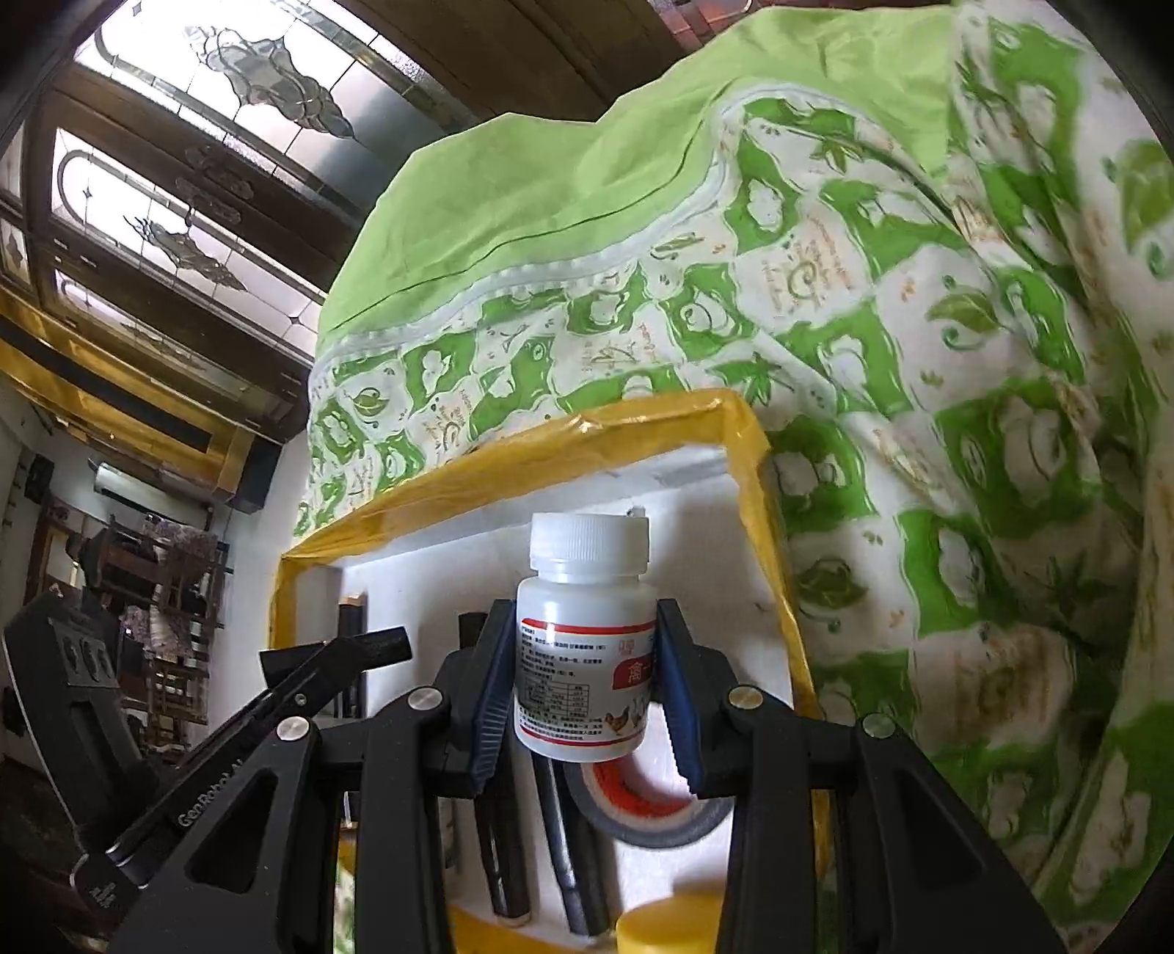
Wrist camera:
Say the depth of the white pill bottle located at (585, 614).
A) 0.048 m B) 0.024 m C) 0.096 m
C) 0.096 m
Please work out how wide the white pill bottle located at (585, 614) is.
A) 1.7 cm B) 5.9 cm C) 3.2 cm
C) 3.2 cm
